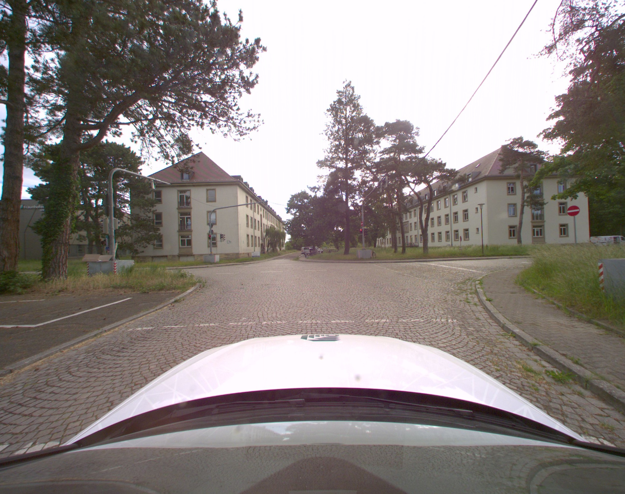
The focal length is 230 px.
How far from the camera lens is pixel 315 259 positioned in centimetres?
3009

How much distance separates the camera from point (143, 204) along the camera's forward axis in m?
30.2

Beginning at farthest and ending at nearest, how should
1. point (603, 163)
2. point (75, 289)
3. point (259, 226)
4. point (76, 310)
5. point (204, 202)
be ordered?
1. point (259, 226)
2. point (204, 202)
3. point (75, 289)
4. point (603, 163)
5. point (76, 310)

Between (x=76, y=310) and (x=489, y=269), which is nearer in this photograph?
(x=76, y=310)

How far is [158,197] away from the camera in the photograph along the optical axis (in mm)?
39815

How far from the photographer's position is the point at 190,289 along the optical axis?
29.2 feet

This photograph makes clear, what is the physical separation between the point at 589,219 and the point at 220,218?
59455mm

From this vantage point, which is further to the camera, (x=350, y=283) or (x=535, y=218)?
(x=535, y=218)

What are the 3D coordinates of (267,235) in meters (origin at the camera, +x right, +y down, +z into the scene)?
(-11.60, -2.39, 55.04)

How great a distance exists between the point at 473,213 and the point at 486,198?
3729 mm

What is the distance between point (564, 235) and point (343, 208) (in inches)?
1476

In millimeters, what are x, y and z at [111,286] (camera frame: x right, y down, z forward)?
(-7866, 1553, 8970)

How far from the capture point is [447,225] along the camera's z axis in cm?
4912

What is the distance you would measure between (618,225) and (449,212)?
45.5m

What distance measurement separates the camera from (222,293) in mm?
8543

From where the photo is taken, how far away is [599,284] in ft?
14.5

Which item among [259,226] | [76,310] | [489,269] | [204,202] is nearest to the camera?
[76,310]

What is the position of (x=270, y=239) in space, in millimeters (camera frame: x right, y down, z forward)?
(-11127, -1348, 56223)

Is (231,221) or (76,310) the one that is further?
(231,221)

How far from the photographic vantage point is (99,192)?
2843 cm

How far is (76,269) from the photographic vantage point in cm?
1293

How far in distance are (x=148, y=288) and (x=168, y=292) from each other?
0.86 m

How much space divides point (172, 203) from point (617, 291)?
1701 inches
